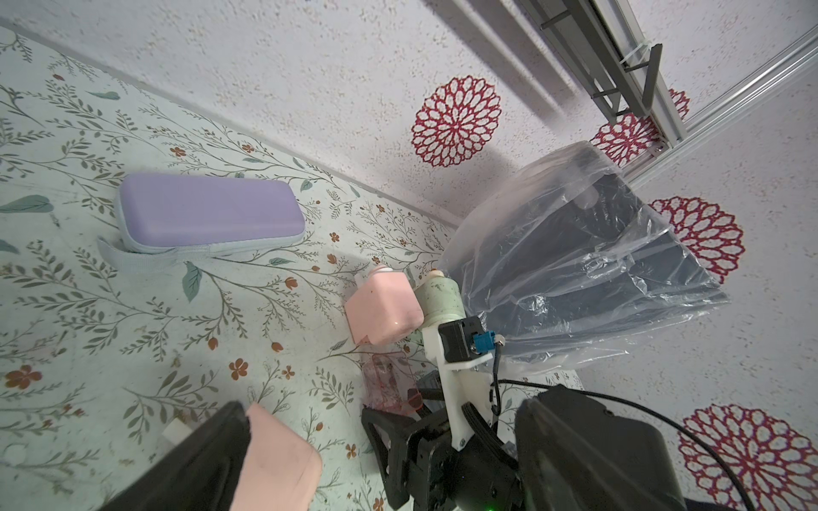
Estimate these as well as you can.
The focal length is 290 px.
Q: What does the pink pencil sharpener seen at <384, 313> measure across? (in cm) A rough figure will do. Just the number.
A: 9
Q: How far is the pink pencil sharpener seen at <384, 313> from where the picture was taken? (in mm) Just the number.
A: 300
